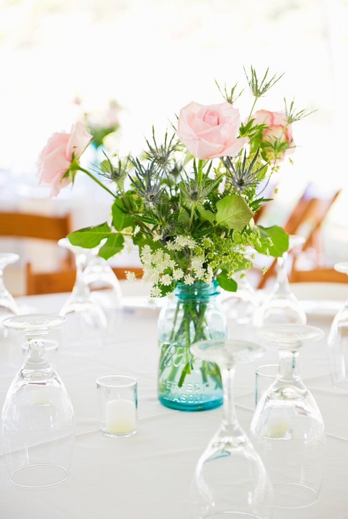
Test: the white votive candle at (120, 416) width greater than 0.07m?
nope
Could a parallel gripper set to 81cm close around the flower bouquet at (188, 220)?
yep
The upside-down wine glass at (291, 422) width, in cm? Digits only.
7.1
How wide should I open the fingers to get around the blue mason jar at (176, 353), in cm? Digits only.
8.4
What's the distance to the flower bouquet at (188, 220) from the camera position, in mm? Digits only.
1175
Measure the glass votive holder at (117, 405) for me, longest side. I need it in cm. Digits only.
7.6
